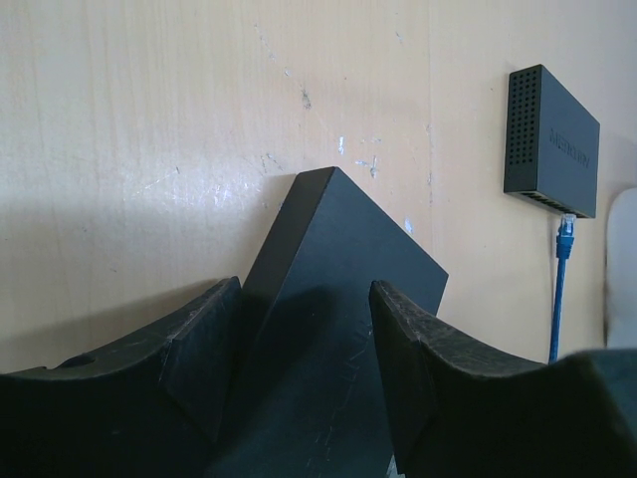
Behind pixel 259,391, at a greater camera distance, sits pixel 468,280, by 14.2 centimeters.
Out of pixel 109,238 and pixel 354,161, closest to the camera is pixel 109,238.
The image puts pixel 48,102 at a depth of 11.3 centimeters.
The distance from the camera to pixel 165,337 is 8.9 centimeters.
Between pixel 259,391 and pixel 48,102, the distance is 11.0 centimeters.
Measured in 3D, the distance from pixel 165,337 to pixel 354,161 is 13.5 centimeters.
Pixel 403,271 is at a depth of 18.0 centimeters.
